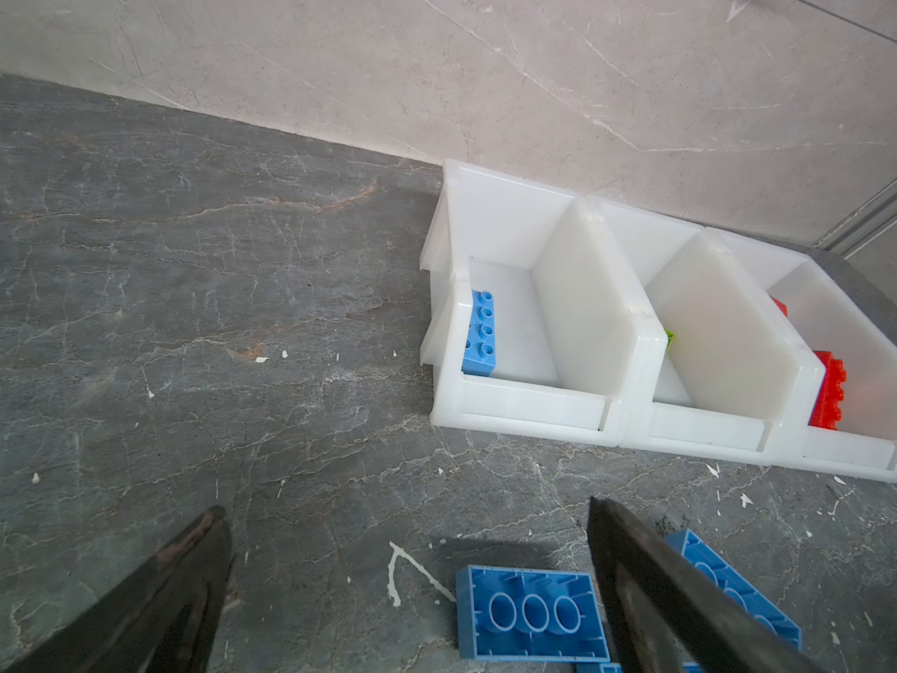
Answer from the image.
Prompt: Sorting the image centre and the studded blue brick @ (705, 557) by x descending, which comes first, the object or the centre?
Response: the object

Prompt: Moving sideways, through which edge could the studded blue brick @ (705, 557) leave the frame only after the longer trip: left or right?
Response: left

